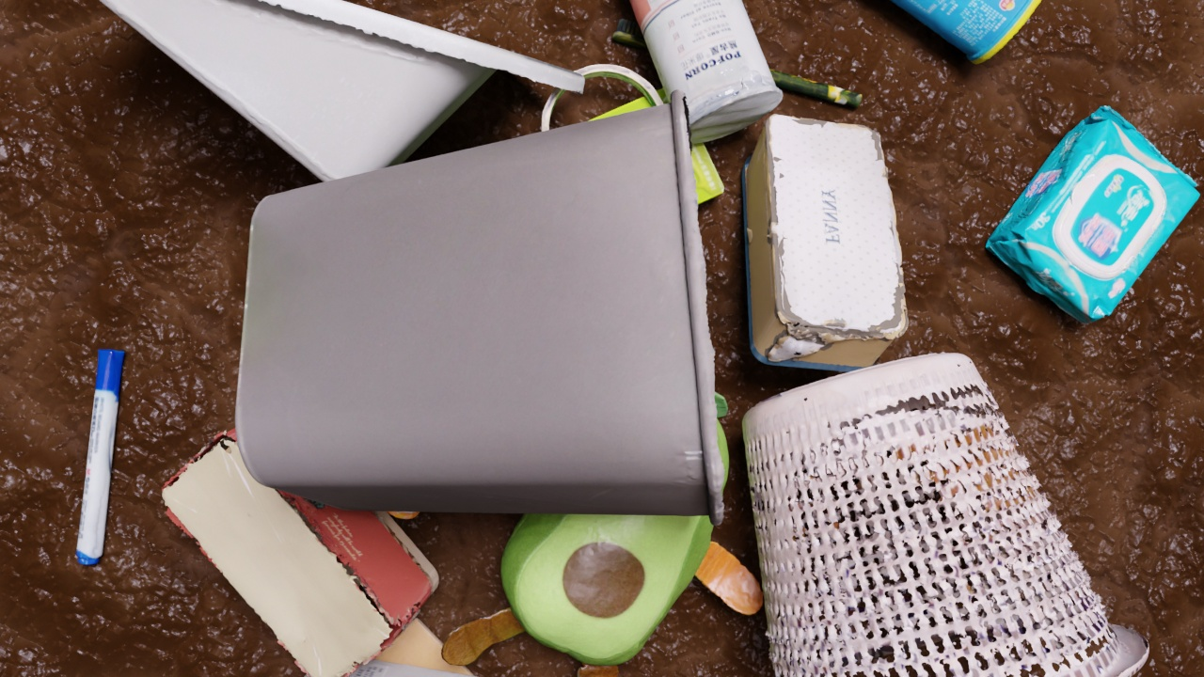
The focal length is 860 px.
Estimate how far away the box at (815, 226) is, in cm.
56.9
